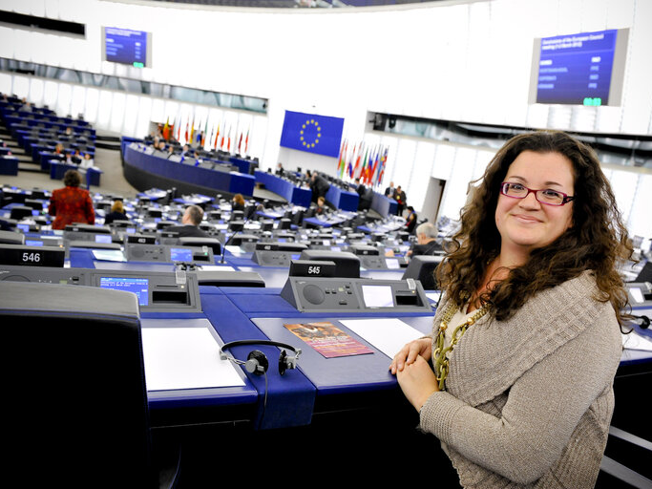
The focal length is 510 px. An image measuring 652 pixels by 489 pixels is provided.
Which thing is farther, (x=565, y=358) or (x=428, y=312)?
(x=428, y=312)

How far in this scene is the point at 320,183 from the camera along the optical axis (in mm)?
14474

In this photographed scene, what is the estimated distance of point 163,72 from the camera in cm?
2120

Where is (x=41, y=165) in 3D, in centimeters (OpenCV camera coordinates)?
(-786, -218, 1426)

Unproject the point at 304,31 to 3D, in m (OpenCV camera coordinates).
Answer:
(-0.78, -7.63, 18.14)

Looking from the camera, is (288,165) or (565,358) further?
(288,165)

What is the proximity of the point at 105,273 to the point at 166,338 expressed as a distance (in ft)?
1.45

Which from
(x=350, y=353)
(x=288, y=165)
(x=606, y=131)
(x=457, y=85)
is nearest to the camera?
(x=350, y=353)

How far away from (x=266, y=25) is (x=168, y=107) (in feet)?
18.8

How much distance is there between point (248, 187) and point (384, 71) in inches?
228

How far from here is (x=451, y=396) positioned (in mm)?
1087

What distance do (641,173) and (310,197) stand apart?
313 inches

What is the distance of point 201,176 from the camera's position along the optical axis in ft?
45.9

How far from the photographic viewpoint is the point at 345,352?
4.81ft

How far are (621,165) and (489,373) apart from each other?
1151cm

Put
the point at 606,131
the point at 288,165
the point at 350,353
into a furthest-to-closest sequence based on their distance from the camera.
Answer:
the point at 288,165 > the point at 606,131 > the point at 350,353

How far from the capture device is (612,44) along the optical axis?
343 inches

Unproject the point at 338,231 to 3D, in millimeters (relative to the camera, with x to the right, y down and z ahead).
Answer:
(222, -229, 8990)

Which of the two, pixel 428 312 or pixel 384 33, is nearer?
pixel 428 312

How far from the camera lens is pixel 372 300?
1.99 metres

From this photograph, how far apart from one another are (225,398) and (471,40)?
13895 mm

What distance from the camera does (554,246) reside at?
107 cm

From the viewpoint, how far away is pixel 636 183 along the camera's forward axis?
10.5 m
